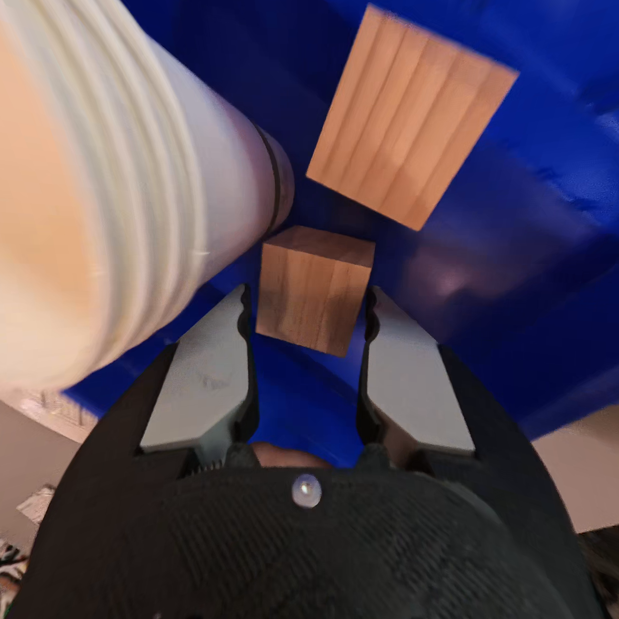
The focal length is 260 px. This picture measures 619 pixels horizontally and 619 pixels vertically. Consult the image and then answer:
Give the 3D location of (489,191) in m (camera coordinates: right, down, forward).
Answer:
(0.092, -0.061, 0.133)

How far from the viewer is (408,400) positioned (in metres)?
0.072

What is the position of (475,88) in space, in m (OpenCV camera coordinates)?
(0.052, -0.069, 0.081)

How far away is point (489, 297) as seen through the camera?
15.5 cm

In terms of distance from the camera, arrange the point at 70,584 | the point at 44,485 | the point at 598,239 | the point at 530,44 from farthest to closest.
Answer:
the point at 44,485 > the point at 598,239 > the point at 530,44 > the point at 70,584

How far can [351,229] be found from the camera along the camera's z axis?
0.158m

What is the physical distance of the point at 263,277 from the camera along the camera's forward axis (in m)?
0.114

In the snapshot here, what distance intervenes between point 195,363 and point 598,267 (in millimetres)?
198

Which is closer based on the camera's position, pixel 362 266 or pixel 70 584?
pixel 70 584

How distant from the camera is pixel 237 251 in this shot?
0.100 m

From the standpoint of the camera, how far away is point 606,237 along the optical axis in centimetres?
12.9

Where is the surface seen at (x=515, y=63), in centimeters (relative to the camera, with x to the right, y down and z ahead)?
(6.4, -7.7, 8.1)

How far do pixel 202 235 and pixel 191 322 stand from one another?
13.7 cm

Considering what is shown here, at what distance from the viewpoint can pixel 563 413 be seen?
12.1cm

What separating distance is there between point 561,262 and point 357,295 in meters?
0.120

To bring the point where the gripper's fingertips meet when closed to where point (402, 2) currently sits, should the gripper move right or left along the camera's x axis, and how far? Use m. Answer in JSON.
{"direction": "right", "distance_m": 0.033}

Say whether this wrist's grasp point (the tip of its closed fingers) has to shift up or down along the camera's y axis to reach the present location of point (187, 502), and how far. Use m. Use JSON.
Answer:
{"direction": "down", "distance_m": 0.050}

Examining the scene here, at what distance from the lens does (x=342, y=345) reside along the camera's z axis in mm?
117

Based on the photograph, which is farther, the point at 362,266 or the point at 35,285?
the point at 362,266

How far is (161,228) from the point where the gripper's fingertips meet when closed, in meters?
0.106

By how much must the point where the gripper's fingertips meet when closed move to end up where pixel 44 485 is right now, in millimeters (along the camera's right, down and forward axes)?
(-513, 356, 351)

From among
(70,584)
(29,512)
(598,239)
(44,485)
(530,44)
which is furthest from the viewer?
(29,512)

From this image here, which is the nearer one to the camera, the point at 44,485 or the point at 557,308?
the point at 557,308

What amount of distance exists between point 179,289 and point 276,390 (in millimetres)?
137

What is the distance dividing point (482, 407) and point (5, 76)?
0.355 ft

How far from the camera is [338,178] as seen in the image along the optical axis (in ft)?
0.332

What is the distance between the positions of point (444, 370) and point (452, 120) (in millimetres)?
82
